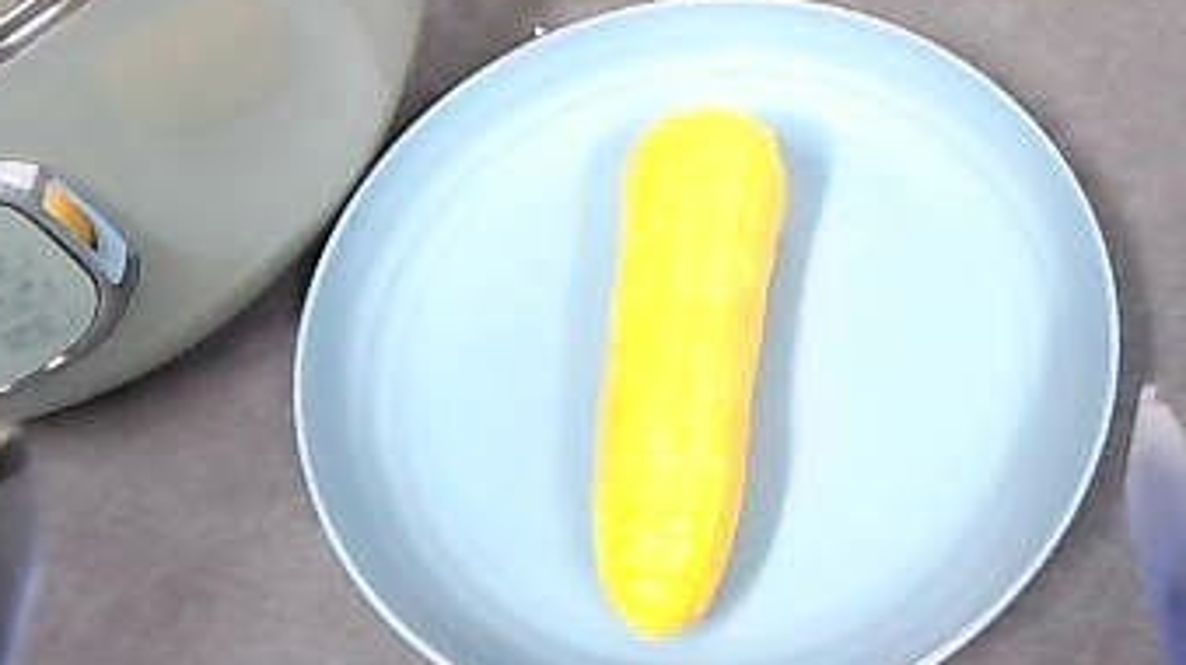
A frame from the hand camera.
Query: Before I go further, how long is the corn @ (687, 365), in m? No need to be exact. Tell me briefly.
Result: The longest measurement of the corn @ (687, 365) is around 0.13 m.
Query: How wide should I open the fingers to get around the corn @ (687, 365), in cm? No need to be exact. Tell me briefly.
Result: The breadth of the corn @ (687, 365) is about 4 cm.
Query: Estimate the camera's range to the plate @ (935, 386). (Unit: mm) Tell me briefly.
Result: The camera is separated from the plate @ (935, 386) by 388 mm.
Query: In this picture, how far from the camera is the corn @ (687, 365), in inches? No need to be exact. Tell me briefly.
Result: The corn @ (687, 365) sits 14 in from the camera.
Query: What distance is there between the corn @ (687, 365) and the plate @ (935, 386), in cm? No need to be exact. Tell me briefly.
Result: Taking depth into account, the corn @ (687, 365) and the plate @ (935, 386) are 7 cm apart.
